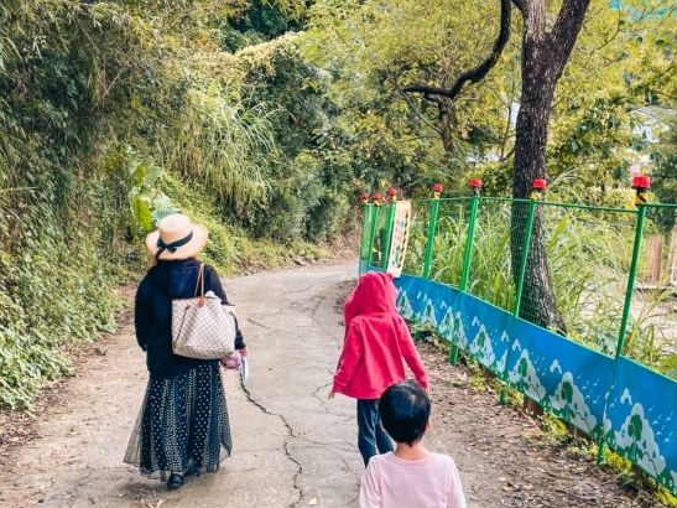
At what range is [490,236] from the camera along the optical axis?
9547 millimetres

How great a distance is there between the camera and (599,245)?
862 cm

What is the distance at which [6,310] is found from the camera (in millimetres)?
7719

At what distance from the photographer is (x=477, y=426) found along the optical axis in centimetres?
707

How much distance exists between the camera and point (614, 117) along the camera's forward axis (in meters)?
11.4

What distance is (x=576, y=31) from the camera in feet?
29.0

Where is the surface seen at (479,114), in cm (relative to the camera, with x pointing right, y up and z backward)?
(288, 281, -1674)

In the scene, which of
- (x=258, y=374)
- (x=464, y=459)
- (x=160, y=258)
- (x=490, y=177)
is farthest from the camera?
(x=490, y=177)

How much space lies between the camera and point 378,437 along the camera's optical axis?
4.95 meters

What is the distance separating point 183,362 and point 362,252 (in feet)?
45.4

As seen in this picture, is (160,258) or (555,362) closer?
(160,258)

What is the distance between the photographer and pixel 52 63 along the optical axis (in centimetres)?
921

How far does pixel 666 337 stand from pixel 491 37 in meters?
9.92

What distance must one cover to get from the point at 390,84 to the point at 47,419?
1108 centimetres

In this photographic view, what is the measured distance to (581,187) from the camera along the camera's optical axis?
11774 mm

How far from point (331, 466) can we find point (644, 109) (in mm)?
8206

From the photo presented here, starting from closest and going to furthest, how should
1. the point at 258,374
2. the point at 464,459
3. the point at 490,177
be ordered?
1. the point at 464,459
2. the point at 258,374
3. the point at 490,177

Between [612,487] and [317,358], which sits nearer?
[612,487]

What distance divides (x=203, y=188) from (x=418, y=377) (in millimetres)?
15418

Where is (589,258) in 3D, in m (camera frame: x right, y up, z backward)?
(2.71, -0.06, -8.70)

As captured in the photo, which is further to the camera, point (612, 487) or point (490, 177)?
point (490, 177)

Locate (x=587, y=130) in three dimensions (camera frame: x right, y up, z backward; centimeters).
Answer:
(347, 169, -1143)

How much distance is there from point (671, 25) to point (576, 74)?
244 cm
